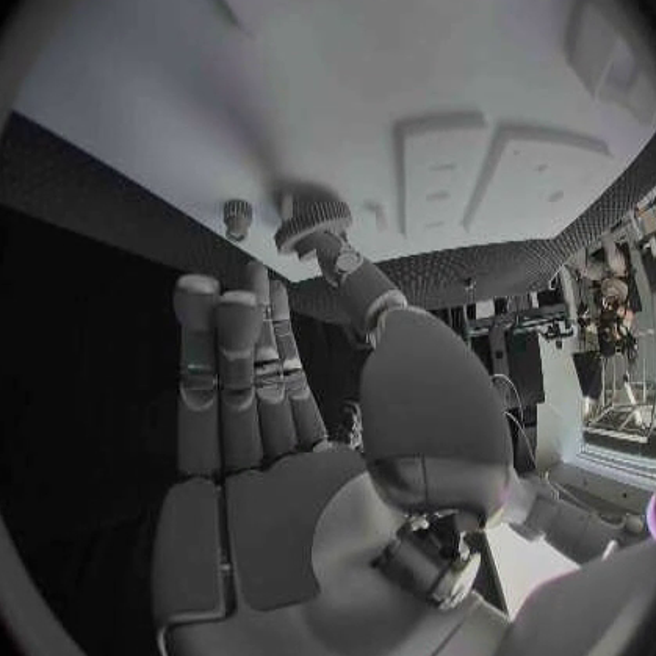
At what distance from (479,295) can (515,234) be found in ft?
1.081

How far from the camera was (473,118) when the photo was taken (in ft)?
0.247

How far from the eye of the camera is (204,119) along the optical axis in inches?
2.99

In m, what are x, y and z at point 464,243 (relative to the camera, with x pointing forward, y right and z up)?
(0.213, 0.162, 0.081)

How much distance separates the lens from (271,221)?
170 mm

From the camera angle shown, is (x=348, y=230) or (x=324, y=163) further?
(x=348, y=230)

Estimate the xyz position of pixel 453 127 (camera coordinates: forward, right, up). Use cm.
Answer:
(8.2, 6.7, 8.7)

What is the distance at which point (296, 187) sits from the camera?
0.136 meters

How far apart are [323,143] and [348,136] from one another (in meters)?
0.015

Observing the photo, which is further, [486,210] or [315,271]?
[315,271]

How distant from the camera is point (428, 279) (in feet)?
1.122

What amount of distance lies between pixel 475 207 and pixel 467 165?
0.056 m

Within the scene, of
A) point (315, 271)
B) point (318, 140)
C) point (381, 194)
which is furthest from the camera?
point (315, 271)

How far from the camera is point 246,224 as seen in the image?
14.3cm

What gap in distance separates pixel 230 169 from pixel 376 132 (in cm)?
9.0

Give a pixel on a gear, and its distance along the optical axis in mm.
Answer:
(318,213), 132 mm

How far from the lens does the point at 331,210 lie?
13.7 centimetres

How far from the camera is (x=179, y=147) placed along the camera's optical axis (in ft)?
0.280
